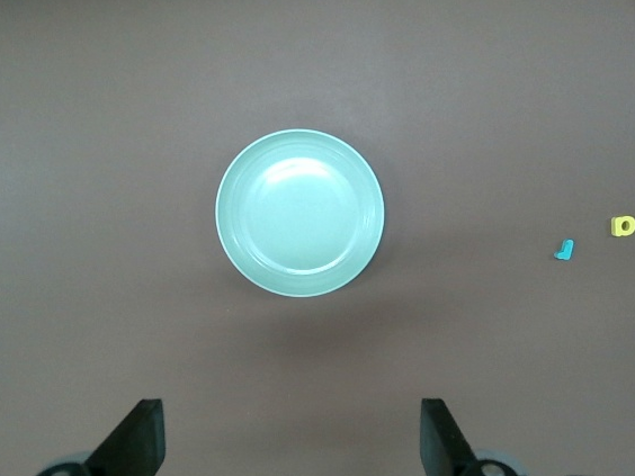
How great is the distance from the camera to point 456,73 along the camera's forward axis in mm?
507

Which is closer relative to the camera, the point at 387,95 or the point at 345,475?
the point at 387,95

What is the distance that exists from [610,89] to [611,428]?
17.00 inches

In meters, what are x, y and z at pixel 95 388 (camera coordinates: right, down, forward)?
(-0.295, 0.201, 0.575)

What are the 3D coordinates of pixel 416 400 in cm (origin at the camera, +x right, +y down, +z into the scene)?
(12.9, 21.2, 56.5)

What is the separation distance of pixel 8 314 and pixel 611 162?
77.9 centimetres

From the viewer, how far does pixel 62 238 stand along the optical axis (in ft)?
1.795

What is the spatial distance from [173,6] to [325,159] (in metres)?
0.249

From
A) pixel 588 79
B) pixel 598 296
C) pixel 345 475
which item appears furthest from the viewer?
pixel 345 475

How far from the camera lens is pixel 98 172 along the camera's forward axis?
0.535 m

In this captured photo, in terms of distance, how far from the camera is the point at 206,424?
1.898ft

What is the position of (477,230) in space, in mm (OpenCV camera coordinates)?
(197, -10, 532)

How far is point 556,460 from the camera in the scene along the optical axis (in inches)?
22.54

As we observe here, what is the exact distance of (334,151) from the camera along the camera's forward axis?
1.674ft

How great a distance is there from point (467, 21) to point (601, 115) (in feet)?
0.634

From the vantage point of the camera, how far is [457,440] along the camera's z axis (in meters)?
0.118

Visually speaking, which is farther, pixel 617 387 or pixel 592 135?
pixel 617 387

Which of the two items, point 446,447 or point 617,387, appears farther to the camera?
point 617,387

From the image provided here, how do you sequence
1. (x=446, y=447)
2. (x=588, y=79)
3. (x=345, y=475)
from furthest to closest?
(x=345, y=475)
(x=588, y=79)
(x=446, y=447)

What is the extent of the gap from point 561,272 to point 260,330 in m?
0.384

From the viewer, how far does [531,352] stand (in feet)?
1.813

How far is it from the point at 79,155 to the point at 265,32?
0.269 meters

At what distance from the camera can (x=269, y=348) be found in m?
0.561
